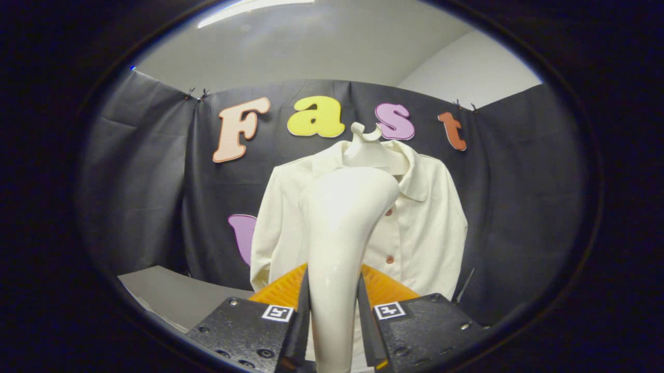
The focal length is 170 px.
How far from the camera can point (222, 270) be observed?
1.795ft

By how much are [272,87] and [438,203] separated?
87.9 centimetres

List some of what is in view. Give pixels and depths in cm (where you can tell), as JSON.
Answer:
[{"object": "grey tabletop", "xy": [171, 292]}, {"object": "hanger", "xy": [369, 147]}, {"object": "cream garment steamer", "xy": [345, 218]}, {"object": "cream buttoned shirt", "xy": [430, 228], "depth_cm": 26.9}]

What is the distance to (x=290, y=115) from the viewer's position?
2.099ft

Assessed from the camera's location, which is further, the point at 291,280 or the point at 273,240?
the point at 273,240

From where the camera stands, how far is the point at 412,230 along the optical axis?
10.42 inches

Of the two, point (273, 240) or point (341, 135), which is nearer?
point (273, 240)

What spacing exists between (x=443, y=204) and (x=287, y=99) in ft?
2.501

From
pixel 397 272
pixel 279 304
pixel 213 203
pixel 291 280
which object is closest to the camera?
pixel 279 304

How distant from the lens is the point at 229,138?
0.591m

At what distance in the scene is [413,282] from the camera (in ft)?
0.788

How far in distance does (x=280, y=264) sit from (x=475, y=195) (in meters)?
1.008

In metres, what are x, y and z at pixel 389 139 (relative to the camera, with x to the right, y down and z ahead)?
(0.236, -0.270, 0.686)

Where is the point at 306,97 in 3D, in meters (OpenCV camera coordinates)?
(-0.134, -0.505, 0.658)

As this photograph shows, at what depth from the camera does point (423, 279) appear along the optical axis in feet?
0.788

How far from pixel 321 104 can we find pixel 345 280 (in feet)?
2.537

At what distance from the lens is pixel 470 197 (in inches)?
28.16

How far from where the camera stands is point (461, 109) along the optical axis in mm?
779
